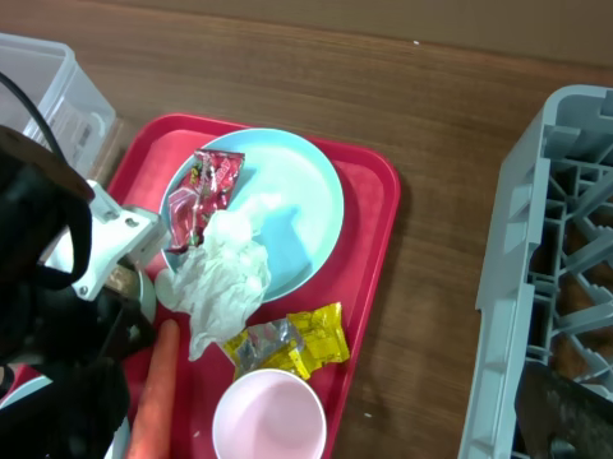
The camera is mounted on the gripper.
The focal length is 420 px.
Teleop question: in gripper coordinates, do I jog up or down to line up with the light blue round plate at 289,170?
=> The gripper should go down.
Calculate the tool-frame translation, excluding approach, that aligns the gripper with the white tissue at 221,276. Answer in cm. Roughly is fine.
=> In the gripper frame, pointing the fingers straight at the white tissue at 221,276 calls for a shift of 8 centimetres to the left and 11 centimetres down.
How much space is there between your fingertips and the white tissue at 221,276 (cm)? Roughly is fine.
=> I estimate 27 centimetres.
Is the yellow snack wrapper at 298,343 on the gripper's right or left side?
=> I'd say left.
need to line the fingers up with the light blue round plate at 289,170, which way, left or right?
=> Left!
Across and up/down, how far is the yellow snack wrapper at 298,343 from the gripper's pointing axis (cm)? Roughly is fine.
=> It's 2 centimetres to the left and 14 centimetres down in the gripper's frame.
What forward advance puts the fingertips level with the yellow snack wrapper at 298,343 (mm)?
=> About 185 millimetres along the axis.
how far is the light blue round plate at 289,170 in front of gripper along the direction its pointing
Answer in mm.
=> 341 millimetres.
